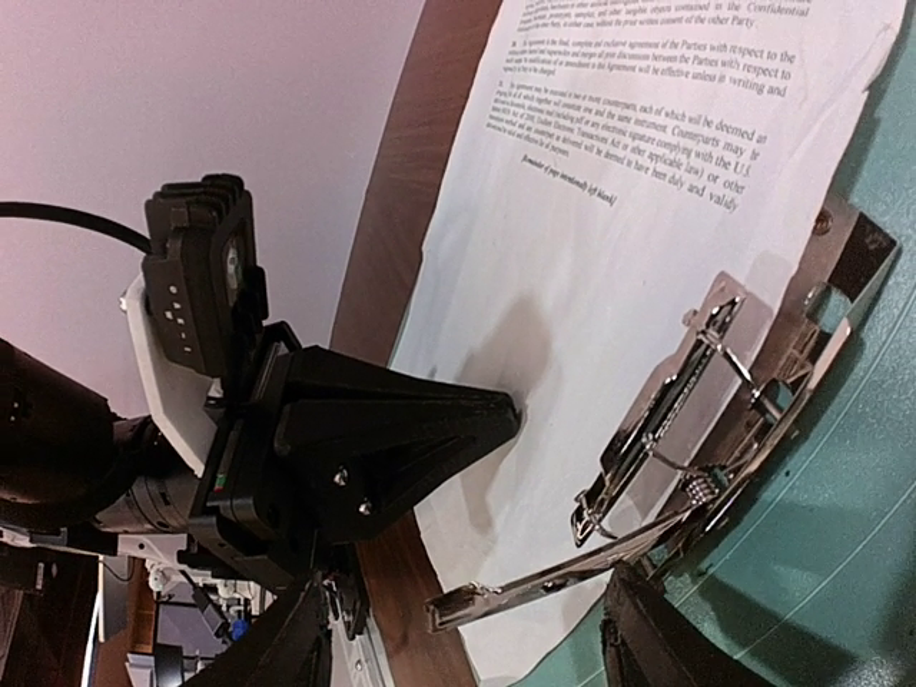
Does the extended centerline of the gripper come within 4.7 cm of the paper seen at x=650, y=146?
Answer:
no
After going 3 cm forward, am I still short of the paper?
Answer:
yes
